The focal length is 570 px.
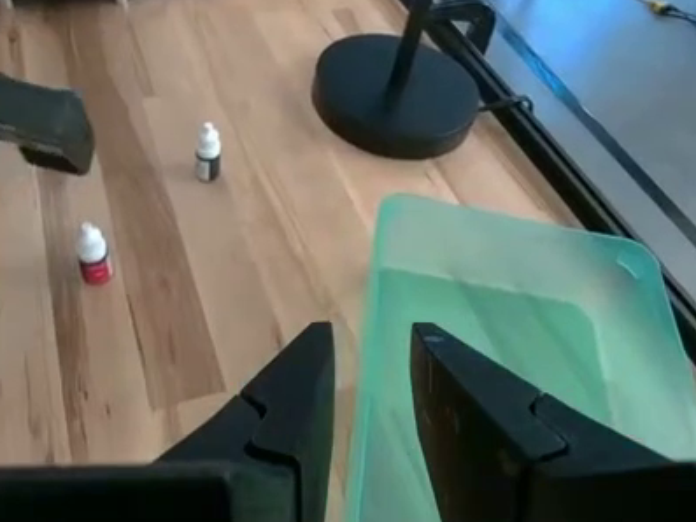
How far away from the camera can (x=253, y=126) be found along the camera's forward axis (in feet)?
1.57

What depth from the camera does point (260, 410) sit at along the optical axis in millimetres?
70

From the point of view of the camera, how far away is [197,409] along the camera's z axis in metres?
0.33

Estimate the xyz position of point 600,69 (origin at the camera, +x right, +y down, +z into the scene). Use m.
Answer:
(1.062, -0.811, 2.421)

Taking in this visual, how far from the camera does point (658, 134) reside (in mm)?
2202

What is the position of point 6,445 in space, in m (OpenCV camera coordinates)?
(-0.180, 0.097, 0.292)

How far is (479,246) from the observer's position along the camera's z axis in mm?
395

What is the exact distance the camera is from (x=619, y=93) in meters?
2.33

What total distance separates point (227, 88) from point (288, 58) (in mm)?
80

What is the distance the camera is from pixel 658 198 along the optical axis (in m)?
1.96

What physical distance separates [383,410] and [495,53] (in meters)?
2.27

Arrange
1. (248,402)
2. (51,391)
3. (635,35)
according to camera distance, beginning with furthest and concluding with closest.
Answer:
(635,35) > (51,391) > (248,402)

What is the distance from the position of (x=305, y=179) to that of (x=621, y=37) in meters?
2.70

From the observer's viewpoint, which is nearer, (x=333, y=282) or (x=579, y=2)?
(x=333, y=282)

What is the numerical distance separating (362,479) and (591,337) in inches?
7.92

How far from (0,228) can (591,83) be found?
2421 millimetres

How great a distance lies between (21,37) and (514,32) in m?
2.37

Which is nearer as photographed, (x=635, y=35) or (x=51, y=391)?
(x=51, y=391)

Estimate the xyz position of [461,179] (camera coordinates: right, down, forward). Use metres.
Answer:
(0.096, -0.070, 0.489)

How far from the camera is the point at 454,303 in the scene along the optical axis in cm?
40.9

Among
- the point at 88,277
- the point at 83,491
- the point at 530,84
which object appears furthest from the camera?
the point at 530,84

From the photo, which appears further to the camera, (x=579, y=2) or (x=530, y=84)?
(x=579, y=2)

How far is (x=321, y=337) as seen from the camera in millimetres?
98
